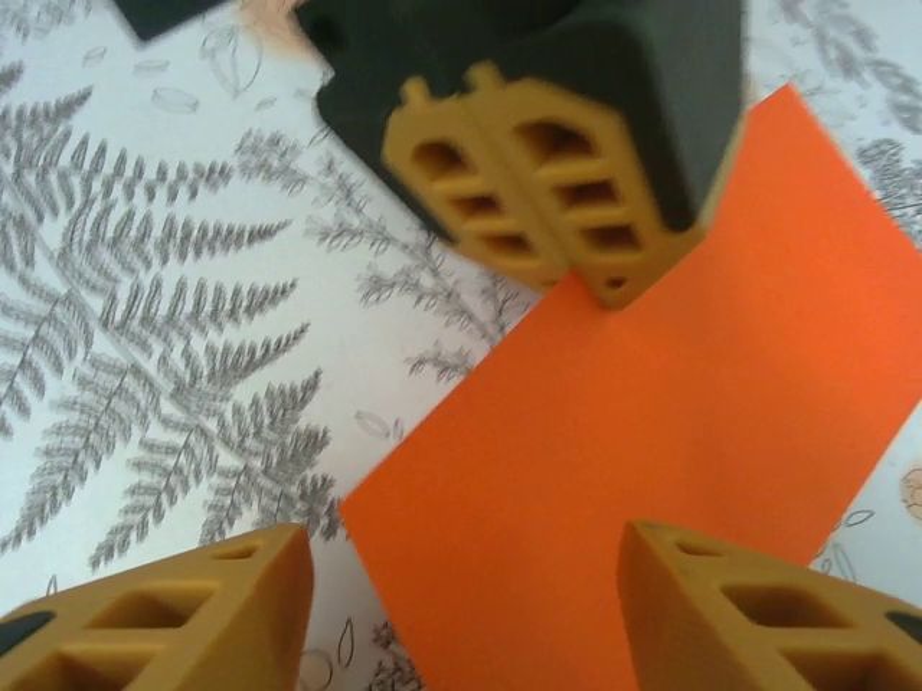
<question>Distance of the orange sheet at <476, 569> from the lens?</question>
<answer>4.4 in</answer>
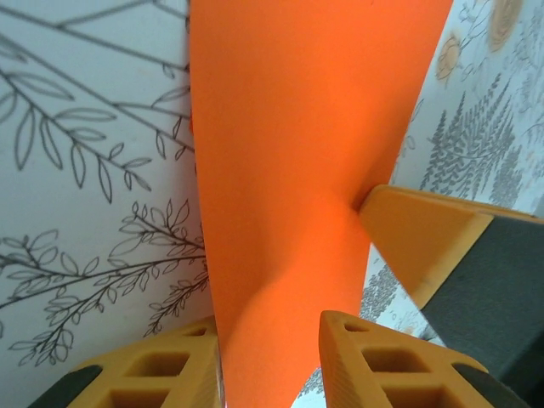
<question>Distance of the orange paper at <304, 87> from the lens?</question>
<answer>3.5 in</answer>
